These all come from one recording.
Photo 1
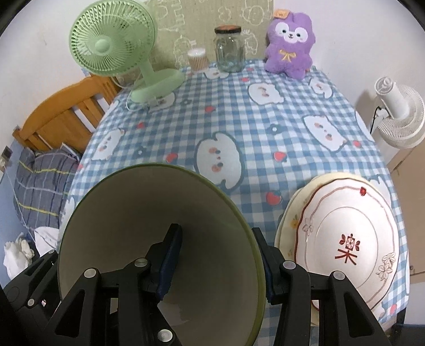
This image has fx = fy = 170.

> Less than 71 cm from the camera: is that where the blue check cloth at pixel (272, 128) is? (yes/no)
yes
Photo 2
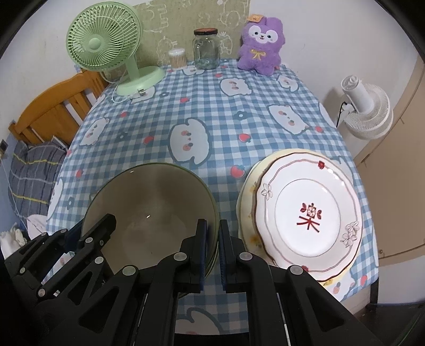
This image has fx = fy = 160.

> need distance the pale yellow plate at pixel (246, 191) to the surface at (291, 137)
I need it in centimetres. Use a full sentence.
Between the pale yellow plate at pixel (246, 191) and the surface at (291, 137), the distance is 18.3 cm.
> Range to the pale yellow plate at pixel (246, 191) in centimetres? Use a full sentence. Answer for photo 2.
From where the picture was taken, the pale yellow plate at pixel (246, 191) is about 20.2 cm away.
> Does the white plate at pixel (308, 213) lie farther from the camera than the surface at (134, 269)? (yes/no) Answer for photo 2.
yes
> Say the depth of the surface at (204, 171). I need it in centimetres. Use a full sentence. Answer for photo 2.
The surface at (204, 171) has a depth from the camera of 26.5 cm.
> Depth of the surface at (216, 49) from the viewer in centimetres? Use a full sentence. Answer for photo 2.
Judging by eye, the surface at (216, 49) is 38.1 cm from the camera.
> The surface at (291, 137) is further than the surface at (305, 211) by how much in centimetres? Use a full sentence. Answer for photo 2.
Seen from the camera, the surface at (291, 137) lies further off than the surface at (305, 211) by about 9.4 cm.
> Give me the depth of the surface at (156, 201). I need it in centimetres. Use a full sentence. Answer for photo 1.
Relative to the camera, the surface at (156, 201) sits at a depth of 10.8 cm.
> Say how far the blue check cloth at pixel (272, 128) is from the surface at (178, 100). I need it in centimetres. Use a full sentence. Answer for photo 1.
As the crow flies, the blue check cloth at pixel (272, 128) to the surface at (178, 100) is 24.0 cm.
